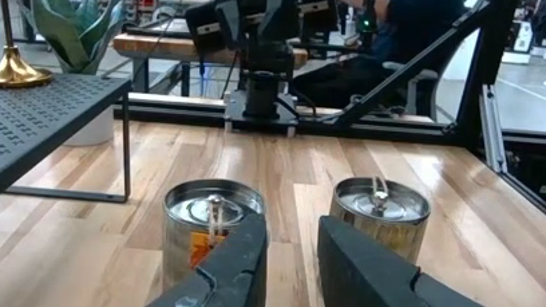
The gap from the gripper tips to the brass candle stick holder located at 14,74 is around 0.410 meters.
